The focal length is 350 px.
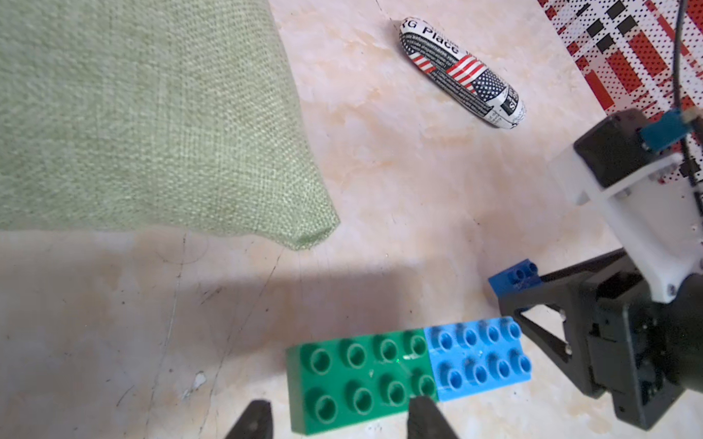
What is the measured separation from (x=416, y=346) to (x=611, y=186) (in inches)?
5.35

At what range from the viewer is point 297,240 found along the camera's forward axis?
0.15 metres

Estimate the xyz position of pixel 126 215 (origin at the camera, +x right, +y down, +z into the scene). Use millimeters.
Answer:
(-85, -2, 127)

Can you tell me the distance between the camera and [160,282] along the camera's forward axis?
0.19 m

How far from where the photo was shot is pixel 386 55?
1.184ft

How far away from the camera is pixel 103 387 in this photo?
16.7 cm

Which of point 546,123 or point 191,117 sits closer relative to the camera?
point 191,117

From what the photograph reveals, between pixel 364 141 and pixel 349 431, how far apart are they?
8.11 inches

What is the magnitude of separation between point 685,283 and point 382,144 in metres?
0.21

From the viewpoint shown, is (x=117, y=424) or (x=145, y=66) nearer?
(x=145, y=66)

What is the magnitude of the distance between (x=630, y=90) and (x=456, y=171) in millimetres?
433

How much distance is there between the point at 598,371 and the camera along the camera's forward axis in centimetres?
20.2

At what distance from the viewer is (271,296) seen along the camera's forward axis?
0.718 feet

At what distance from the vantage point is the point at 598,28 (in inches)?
23.12

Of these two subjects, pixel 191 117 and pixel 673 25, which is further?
pixel 673 25

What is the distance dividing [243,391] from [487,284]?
211 millimetres

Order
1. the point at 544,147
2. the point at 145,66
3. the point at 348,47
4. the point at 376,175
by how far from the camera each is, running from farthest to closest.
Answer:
the point at 544,147
the point at 348,47
the point at 376,175
the point at 145,66

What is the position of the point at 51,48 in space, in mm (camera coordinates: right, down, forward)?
(-85, -45, 94)

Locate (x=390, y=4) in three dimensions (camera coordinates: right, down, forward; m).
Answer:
(0.044, -0.231, 0.401)

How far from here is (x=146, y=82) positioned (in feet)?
0.34

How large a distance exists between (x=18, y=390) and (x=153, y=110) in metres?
0.15

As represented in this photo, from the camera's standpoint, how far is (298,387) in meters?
0.14

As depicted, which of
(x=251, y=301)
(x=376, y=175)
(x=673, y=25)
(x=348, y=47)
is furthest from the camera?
(x=673, y=25)
